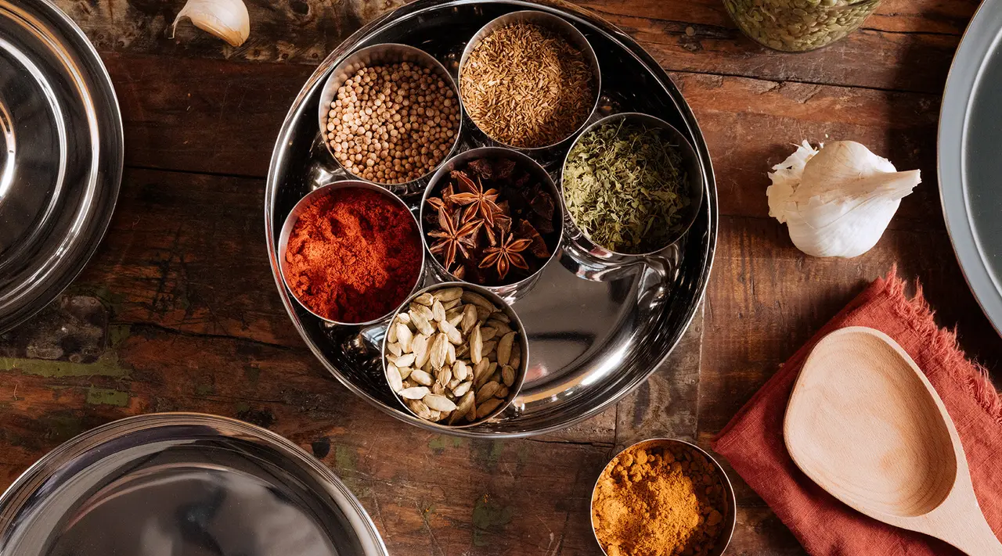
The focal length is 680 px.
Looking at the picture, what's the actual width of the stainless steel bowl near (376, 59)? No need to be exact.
7 cm

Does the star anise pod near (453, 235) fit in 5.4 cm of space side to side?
Yes

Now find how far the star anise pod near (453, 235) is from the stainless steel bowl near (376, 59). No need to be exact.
9 cm

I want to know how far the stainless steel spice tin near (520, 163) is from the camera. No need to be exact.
31 cm

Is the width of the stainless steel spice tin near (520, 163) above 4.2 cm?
Yes

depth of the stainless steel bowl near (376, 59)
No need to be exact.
32 cm

